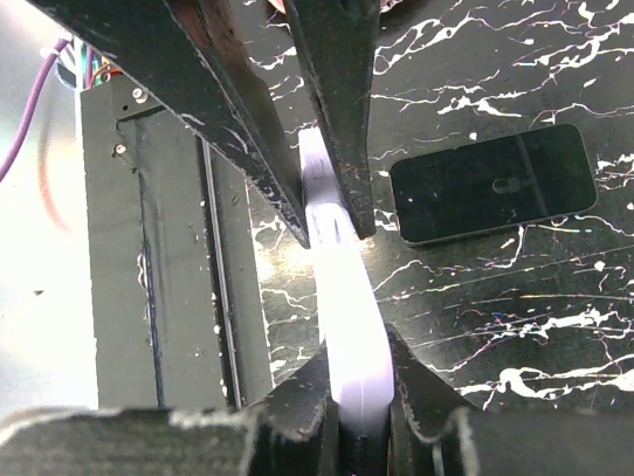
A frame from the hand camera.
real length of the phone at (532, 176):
0.144 m
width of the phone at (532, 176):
0.068 m
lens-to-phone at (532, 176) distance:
0.337 m
